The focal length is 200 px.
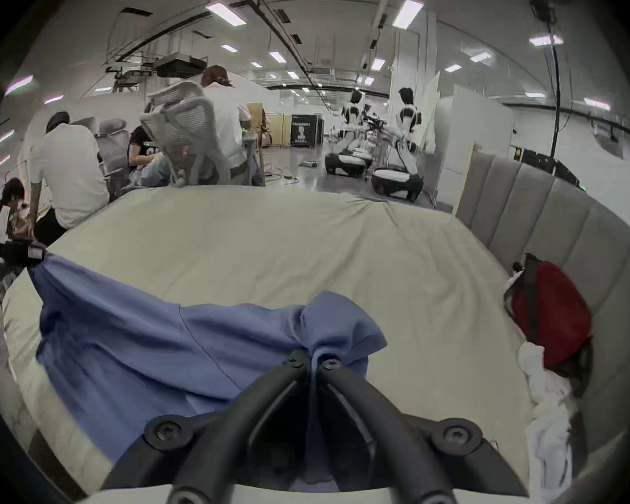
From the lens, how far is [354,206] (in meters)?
0.79

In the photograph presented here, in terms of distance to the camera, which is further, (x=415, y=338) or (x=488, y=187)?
(x=488, y=187)

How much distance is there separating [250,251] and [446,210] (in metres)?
2.82

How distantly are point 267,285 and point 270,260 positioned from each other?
81 millimetres

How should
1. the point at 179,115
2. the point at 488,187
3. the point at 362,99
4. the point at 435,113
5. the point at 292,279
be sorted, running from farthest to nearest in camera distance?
the point at 362,99 > the point at 435,113 > the point at 179,115 > the point at 488,187 > the point at 292,279

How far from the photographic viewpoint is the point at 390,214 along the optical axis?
75.2 centimetres

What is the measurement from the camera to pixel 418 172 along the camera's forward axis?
2454 mm

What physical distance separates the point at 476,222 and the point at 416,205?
78.01 inches

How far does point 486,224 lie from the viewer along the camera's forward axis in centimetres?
59.9

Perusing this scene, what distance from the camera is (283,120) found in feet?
19.49

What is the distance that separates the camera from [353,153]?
11.182 ft

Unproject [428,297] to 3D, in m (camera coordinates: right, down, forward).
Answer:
(0.240, 0.095, 0.382)

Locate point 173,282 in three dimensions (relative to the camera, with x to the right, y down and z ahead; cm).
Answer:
(-30.0, 6.2, 36.4)

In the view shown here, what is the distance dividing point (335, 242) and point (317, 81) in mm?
7875

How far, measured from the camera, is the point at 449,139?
203.7 cm

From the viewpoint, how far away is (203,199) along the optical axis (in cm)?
78.7

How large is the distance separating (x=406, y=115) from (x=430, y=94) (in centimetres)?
123.7

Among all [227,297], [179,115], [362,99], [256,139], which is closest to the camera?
[227,297]

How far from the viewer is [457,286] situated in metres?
0.41

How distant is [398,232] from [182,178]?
1138mm

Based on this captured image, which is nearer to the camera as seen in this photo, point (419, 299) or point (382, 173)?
point (419, 299)

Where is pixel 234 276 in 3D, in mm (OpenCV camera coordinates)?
(-167, 51, 400)

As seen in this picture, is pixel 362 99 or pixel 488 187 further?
pixel 362 99
